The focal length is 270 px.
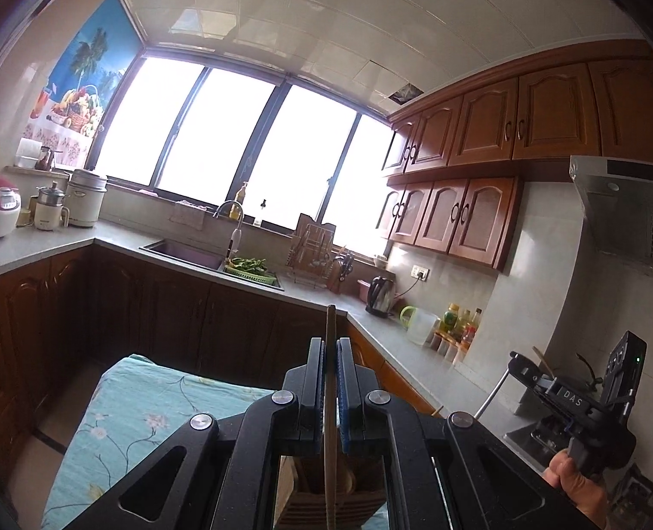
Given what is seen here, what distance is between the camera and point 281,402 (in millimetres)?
72

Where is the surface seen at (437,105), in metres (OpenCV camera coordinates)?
(0.712, -1.048, 1.382)

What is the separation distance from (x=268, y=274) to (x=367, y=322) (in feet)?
1.978

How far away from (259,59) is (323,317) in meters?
1.978

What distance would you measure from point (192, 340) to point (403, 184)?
1.679m

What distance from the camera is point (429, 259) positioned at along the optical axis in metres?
1.757

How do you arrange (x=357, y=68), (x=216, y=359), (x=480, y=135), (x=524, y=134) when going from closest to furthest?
(x=524, y=134) → (x=480, y=135) → (x=216, y=359) → (x=357, y=68)

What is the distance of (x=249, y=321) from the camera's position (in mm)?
1260

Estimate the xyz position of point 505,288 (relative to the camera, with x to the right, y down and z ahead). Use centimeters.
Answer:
(73.1, 8.6, 90.0)

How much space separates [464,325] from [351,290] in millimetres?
861

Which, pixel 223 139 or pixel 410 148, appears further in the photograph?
pixel 223 139

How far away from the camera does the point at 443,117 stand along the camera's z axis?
4.304ft

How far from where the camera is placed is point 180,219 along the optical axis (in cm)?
154.9

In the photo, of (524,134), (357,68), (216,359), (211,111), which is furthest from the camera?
(211,111)

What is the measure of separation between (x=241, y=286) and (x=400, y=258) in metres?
1.340

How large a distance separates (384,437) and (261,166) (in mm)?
2012

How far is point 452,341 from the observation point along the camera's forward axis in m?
1.087

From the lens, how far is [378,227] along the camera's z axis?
1.968 metres

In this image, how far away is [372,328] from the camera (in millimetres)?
1238

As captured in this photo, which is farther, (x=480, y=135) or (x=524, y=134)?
(x=480, y=135)

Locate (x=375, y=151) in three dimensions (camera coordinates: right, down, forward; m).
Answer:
(0.411, -0.969, 2.080)

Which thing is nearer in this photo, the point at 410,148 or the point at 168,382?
the point at 168,382

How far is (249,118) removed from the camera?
1.748 m
